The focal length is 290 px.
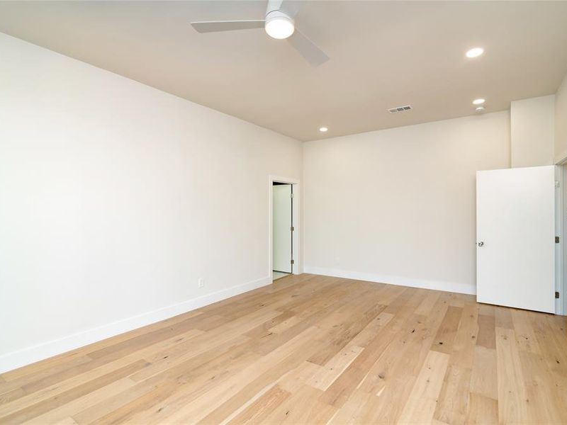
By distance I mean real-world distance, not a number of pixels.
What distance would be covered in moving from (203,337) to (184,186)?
1.99 m

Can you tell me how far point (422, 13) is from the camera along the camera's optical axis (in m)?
2.25

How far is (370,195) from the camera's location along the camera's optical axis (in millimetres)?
5673

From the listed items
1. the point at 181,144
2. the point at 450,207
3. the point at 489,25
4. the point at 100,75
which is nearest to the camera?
the point at 489,25

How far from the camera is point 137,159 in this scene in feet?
11.6

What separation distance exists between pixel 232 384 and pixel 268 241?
325 centimetres

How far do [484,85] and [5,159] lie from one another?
5129 mm

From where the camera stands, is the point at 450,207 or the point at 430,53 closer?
the point at 430,53

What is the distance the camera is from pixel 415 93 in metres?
3.77

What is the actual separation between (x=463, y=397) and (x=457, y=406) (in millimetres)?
136

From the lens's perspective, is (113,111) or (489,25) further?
(113,111)

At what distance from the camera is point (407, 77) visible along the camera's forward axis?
3.30 metres

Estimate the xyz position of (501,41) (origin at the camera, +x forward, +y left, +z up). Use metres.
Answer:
(2.59, -1.99, 1.56)

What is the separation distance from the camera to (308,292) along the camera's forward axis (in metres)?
4.93

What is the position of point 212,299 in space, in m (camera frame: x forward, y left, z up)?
(4.39, 1.06, -1.31)

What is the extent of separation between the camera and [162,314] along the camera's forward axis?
375 cm

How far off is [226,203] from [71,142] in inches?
85.2

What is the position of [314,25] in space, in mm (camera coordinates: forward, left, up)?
(2403, -258, 1558)

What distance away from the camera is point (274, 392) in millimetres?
2209

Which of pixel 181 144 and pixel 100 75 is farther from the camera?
pixel 181 144

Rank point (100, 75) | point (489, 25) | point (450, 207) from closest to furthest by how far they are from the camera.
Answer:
point (489, 25) < point (100, 75) < point (450, 207)

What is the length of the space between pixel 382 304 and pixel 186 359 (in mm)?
2837

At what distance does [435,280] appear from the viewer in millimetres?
5007
